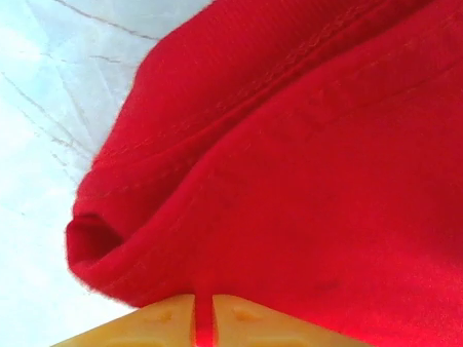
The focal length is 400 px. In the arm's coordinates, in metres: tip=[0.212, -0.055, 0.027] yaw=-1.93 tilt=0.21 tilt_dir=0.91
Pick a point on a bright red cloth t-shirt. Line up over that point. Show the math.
Bright red cloth t-shirt: at (316, 156)
Where the gripper would land: (212, 282)
Error right in the image ≈ 0.022 m
Error up in the image ≈ 0.039 m
Image right, in the arm's axes = (cos(yaw), sin(yaw)) = (cos(-1.93), sin(-1.93)) = (-0.352, -0.936)
Image up, in the arm's axes = (-sin(yaw), cos(yaw)) = (0.936, -0.352)
Move = error right × image right + error up × image up = 0.022 × (-0.352, -0.936) + 0.039 × (0.936, -0.352) = (0.029, -0.034) m
Target = tip + move = (0.212, -0.055) + (0.029, -0.034) = (0.241, -0.089) m
Distance to move = √(0.029² + (-0.034)²) = 0.045 m
Already lined up (within 0.02 m)? 0.045 ≥ 0.02, so no
